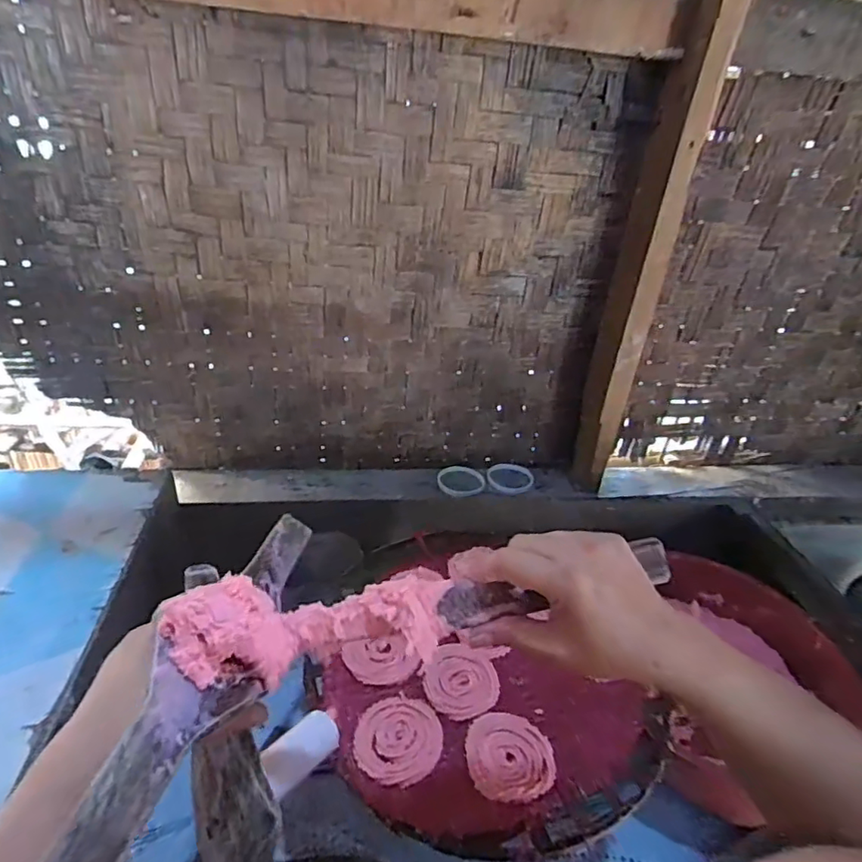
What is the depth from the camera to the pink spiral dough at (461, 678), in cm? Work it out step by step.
Opposite edges: (422, 683), (500, 683)
True size parallel to the image plane ≈ 8.0 cm
Size in the image = 500 − 422 = 78 px
Focal length ≈ 550 px
Distance = focal length × true size / size in the image = 550 × 8.0 / 78 = 56.4 cm
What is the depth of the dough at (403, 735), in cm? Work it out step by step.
Opposite edges: (401, 694), (401, 788)
True size parallel to the image plane ≈ 8.7 cm
Size in the image = 788 − 694 = 94 px
Distance = focal length × true size / size in the image = 550 × 8.7 / 94 = 50.9 cm
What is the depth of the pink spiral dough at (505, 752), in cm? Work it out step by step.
Opposite edges: (465, 757), (554, 757)
True size parallel to the image plane ≈ 8.1 cm
Size in the image = 554 − 465 = 89 px
Distance = focal length × true size / size in the image = 550 × 8.1 / 89 = 50.1 cm
